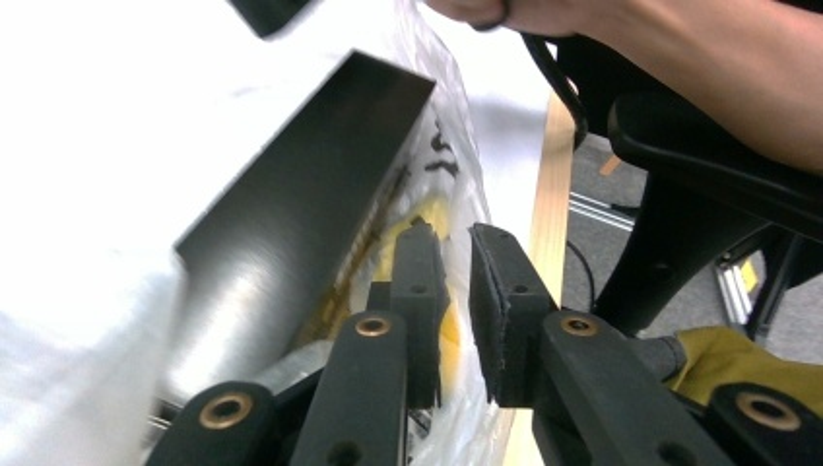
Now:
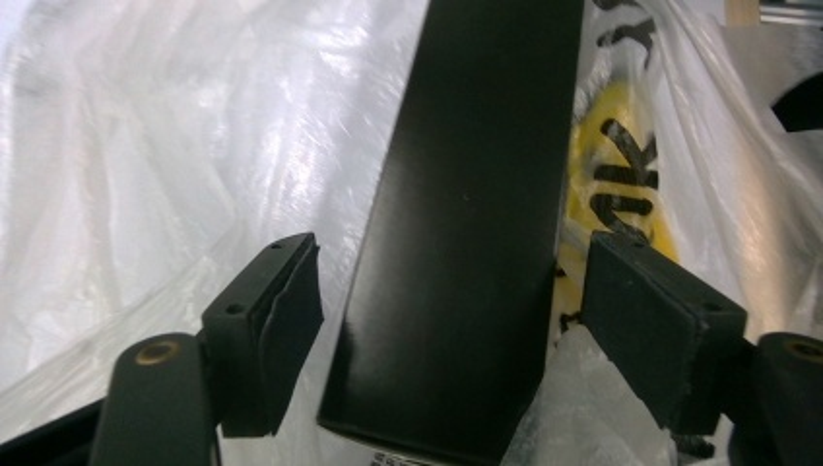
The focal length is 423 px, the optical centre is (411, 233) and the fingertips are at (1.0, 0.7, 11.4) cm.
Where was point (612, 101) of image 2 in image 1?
[427, 207]
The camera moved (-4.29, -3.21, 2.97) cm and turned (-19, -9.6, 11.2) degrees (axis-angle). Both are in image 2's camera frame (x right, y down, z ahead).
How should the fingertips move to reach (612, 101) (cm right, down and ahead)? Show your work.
Match in image 1: (427, 207)
Lens distortion: small
Corrected for the turn = (427, 207) rotated by (19, 9.6, -11.2) degrees = (483, 46)
Disparity in x = 483 - 612 = -129 px
Pixels from centre = 483 - 411 = 72 px
Depth = (focal length * move right - pixels from centre * move ahead) / disparity = (423 * (-4.29) - 72 * 2.97) / (-129) = (-1814.67 - 213.84) / (-129) = -2028.51 / (-129) = 15.7 cm
Right of the camera = (x - centre x) * depth / focal length = (612 - 411) * 15.7 / 423 = 7.5 cm
Down from the camera = (y - centre y) * depth / focal length = (101 - 233) * 15.7 / 423 = -4.9 cm
Offset = (right, down, depth) - fingertips = (7.5, -4.9, 15.7) - (1.0, 0.7, 11.4) = (6.5, -5.6, 4.3) cm
If I closed now, would that point be between the fingertips? no
